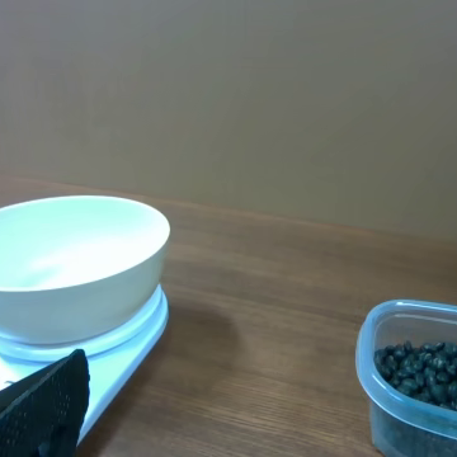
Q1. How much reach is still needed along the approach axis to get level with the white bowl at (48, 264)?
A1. About 0.264m.

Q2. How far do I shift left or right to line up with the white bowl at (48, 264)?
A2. Maybe 0.229m to the left.

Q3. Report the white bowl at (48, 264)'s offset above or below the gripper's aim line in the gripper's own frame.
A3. Move the gripper 0.121m down.

